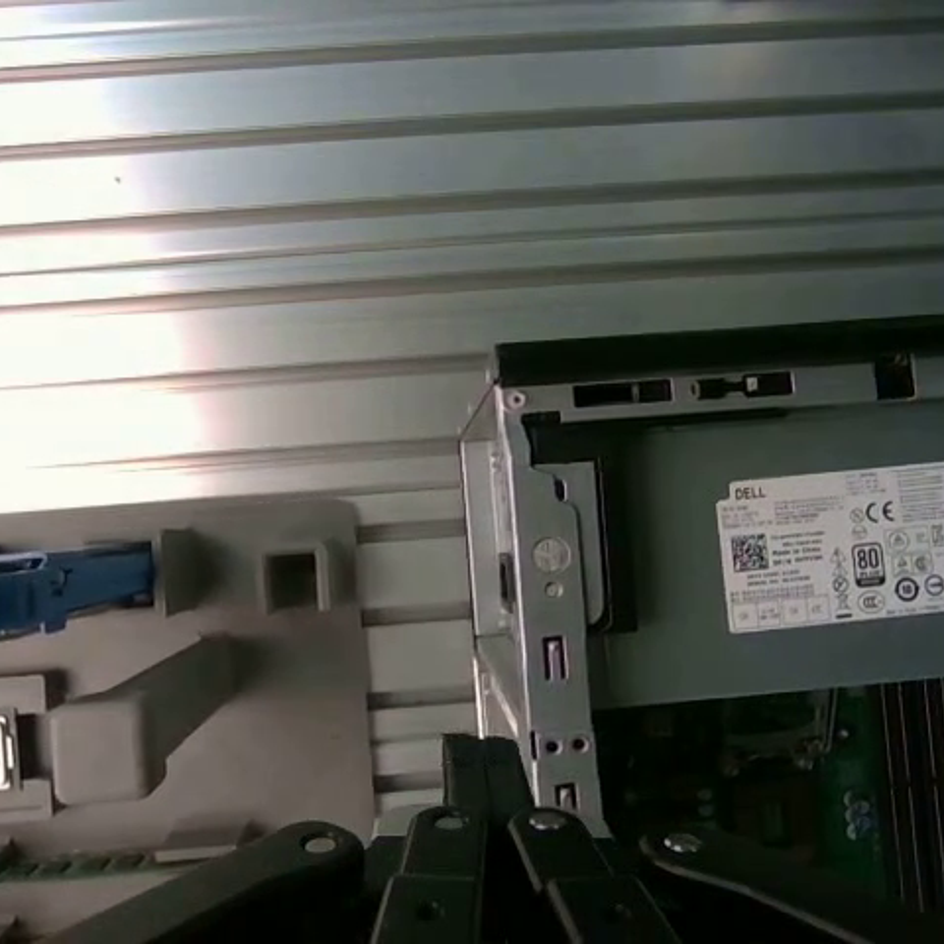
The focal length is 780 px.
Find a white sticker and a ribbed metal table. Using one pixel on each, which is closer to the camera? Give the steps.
White sticker: at (789, 589), depth ≈ 21.8 cm
Ribbed metal table: at (396, 195), depth ≈ 38.0 cm
Depths: 21.8 < 38.0
Closer to the camera: white sticker
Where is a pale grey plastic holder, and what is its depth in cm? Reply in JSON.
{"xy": [268, 649], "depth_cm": 36.5}
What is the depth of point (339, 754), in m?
0.364
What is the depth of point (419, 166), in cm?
38.1
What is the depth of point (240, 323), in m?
0.376
